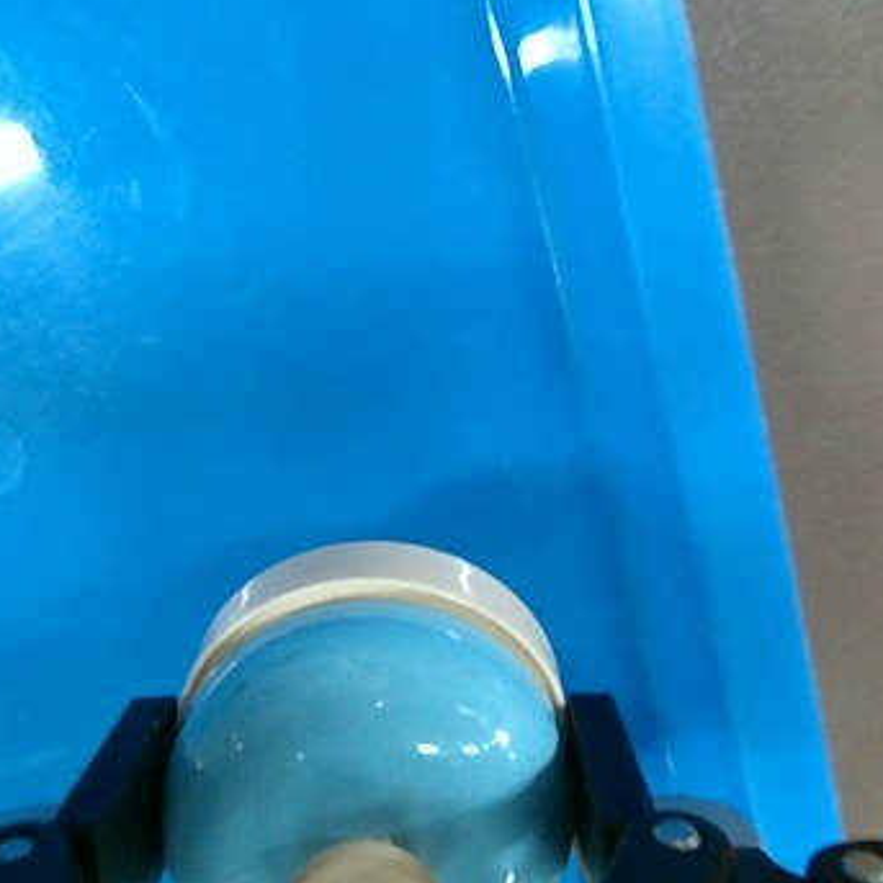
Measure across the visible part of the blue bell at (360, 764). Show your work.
Actual size ≈ 5.4 cm
Endpoints: (171, 764), (567, 764)
Apparent size = 567 - 171 = 396 px
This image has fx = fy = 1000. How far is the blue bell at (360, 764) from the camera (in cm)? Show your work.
Depth = focal length * actual size / apparent size = 1000 * 5.4 / 396 = 13.6 cm
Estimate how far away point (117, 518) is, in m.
0.190
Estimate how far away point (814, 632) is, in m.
0.192
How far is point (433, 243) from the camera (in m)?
0.173
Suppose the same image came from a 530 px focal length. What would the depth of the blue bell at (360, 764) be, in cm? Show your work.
Depth = focal length * actual size / apparent size = 530 * 5.4 / 396 = 7.2 cm
